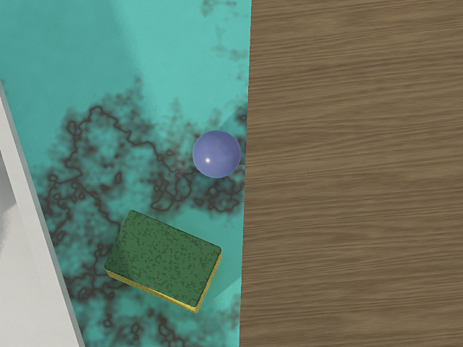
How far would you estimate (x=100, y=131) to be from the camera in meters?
1.247

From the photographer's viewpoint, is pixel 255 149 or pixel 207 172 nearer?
pixel 207 172

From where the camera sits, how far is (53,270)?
1139 mm

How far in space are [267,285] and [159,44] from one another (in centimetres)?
82.7

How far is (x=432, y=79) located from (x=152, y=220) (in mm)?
1019

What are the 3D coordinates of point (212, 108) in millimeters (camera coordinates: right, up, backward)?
(-17, 59, -1252)

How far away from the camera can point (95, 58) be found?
126.5 centimetres

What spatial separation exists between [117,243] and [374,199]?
94.0 centimetres

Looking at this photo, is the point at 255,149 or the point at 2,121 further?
the point at 255,149

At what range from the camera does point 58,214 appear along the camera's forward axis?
4.028ft

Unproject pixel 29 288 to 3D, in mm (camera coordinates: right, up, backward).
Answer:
(-177, -100, -1208)

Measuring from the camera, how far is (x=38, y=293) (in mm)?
1207

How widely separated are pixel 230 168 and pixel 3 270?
218 mm

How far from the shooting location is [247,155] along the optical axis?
6.843ft

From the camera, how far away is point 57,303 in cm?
113.2

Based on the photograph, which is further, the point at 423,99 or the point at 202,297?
the point at 423,99

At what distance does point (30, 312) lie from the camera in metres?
1.203
